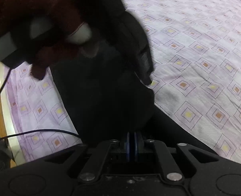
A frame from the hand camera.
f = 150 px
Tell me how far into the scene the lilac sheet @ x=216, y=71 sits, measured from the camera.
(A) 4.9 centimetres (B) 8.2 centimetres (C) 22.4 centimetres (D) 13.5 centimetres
C
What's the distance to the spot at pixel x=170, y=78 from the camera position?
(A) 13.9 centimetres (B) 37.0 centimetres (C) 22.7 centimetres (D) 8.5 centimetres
C
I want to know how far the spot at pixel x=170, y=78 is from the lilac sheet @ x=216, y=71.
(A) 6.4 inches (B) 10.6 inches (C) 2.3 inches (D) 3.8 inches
D
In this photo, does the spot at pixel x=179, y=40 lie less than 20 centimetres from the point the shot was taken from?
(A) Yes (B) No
B
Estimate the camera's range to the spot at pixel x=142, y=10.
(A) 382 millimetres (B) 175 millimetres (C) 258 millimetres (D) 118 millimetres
A
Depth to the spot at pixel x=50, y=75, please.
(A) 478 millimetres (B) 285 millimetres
B
